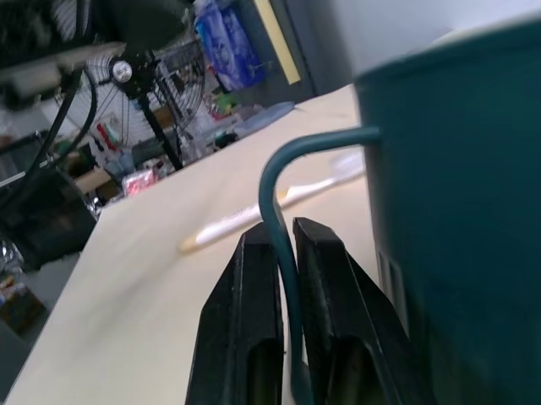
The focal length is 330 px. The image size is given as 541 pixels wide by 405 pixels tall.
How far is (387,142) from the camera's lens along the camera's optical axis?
7.0 cm

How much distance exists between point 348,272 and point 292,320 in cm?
1.9

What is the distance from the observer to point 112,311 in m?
0.267

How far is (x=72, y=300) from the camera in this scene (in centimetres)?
32.2

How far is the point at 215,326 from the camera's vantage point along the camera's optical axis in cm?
6.2

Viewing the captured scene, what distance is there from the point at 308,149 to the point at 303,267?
1.10 inches

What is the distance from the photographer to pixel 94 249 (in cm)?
43.3

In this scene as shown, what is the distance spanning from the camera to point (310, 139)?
0.072 meters

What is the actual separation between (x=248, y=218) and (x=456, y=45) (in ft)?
0.775

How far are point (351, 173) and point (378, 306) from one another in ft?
0.752

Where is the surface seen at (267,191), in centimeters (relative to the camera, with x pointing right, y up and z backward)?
(0.0, 0.2, -7.5)

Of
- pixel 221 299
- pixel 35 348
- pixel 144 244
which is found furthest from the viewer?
pixel 144 244

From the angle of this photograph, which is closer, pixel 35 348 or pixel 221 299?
pixel 221 299

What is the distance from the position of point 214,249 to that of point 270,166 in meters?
0.217

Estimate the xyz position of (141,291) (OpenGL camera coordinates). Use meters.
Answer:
(-0.102, -0.074, -0.274)

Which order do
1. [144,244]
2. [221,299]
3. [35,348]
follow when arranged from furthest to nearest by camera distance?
[144,244]
[35,348]
[221,299]

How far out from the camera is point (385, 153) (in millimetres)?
70

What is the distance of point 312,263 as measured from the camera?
74 millimetres

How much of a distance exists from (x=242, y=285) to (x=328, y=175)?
9.74 inches

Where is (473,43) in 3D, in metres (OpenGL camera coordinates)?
(0.035, 0.027, -0.055)

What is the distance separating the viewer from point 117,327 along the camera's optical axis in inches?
9.49
